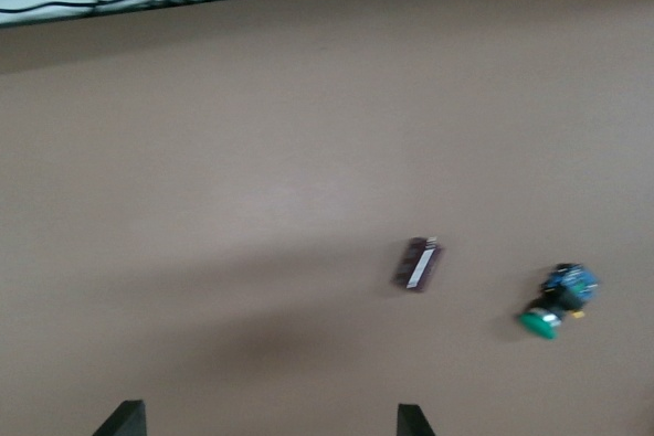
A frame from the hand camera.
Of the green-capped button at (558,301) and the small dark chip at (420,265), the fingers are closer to the small dark chip.
